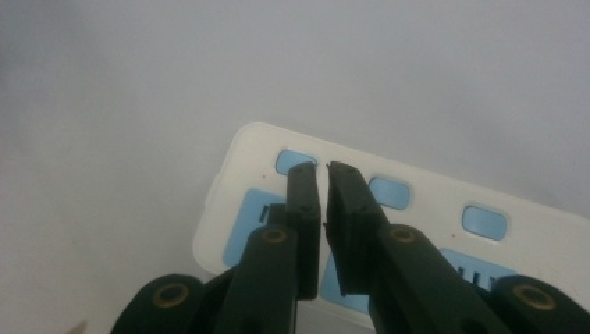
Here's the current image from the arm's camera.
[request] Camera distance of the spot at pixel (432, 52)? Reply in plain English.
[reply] It's 184 mm away.
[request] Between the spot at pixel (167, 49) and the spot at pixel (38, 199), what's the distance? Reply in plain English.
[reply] Somewhere around 112 mm.
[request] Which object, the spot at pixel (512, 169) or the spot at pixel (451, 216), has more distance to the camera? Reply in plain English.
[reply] The more distant is the spot at pixel (512, 169).
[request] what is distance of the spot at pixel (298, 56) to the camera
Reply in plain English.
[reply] 185 mm, roughly.
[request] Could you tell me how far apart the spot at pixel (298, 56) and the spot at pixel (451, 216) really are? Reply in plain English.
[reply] Approximately 123 mm.
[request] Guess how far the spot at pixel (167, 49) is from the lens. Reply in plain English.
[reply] Maybe 188 mm.
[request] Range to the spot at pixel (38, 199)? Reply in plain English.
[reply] 164 mm from the camera.
